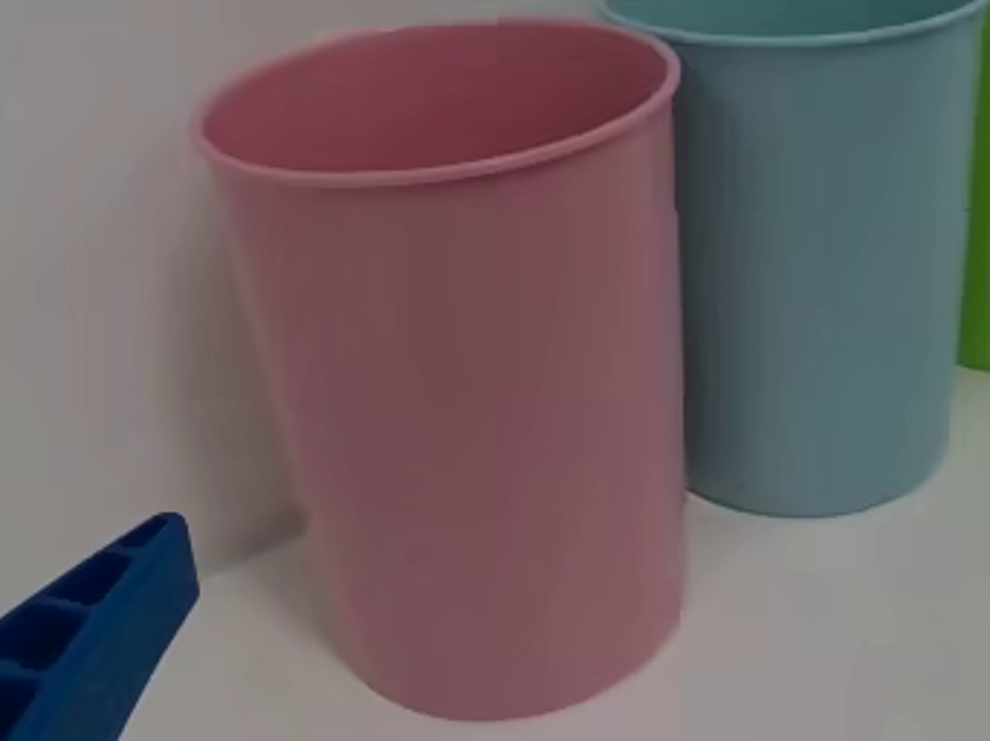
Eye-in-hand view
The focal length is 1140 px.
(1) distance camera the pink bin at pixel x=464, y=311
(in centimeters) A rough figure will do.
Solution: I'd say 34 cm.
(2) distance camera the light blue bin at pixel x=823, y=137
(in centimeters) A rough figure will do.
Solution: I'd say 43 cm.
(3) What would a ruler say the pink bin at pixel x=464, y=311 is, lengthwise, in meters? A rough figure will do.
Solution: 0.26 m.
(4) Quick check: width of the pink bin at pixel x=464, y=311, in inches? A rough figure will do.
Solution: Somewhere near 6 in.
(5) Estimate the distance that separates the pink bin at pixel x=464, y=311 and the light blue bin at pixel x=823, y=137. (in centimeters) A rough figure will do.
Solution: Around 16 cm, point to point.
